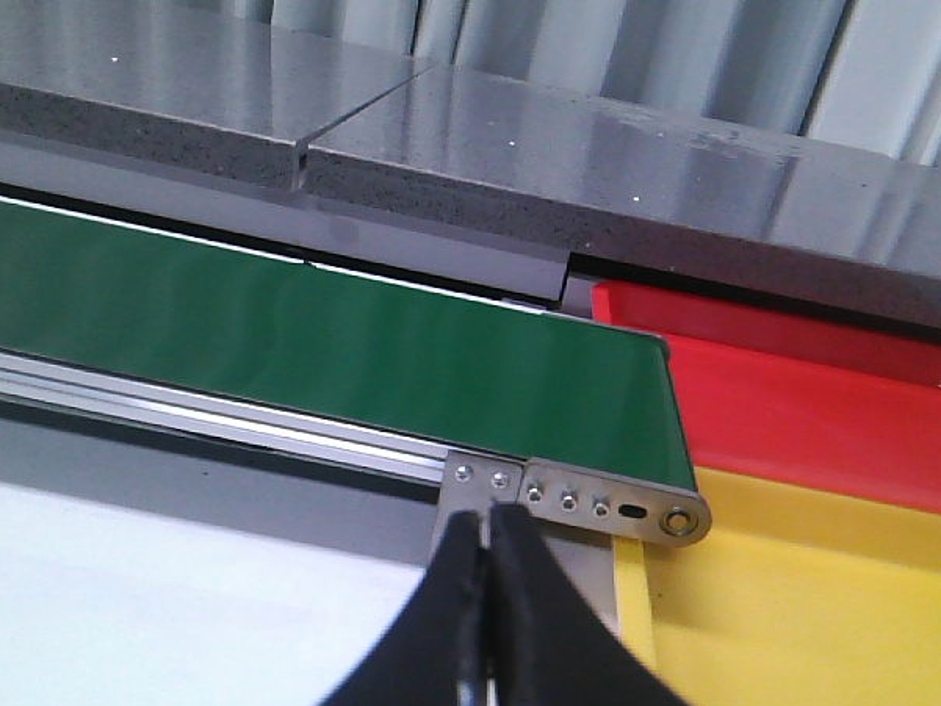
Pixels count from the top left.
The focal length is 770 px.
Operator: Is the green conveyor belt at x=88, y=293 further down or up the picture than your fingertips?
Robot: Up.
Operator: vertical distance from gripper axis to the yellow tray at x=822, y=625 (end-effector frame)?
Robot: Down: 6.9 inches.
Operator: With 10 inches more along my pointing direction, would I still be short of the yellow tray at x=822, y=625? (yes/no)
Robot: No.
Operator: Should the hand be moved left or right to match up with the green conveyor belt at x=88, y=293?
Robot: Left.
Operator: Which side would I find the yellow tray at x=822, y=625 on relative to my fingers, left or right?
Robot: Right.
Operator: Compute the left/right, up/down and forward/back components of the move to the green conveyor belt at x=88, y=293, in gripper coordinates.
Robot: Left: 7.9 inches; down: 1.4 inches; forward: 10.7 inches.
